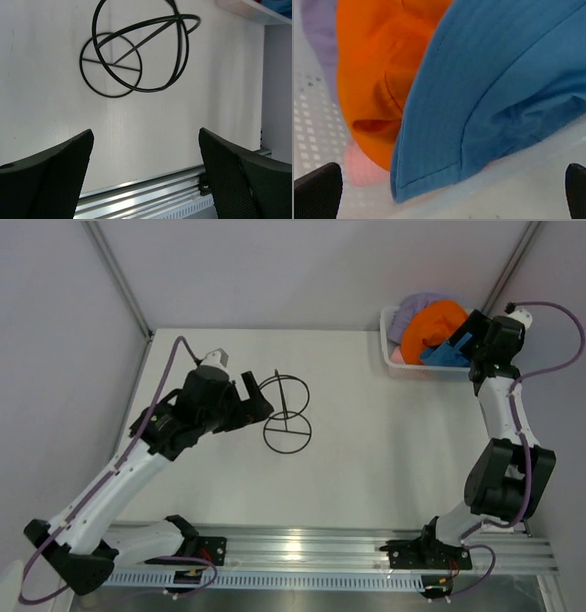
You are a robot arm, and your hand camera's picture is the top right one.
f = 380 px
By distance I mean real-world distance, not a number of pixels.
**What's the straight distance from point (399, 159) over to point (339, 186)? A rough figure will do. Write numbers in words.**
Eighty-six millimetres

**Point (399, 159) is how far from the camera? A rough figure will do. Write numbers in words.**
Two hundred thirty-six millimetres

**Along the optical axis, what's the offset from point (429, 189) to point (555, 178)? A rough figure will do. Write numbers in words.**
One hundred millimetres

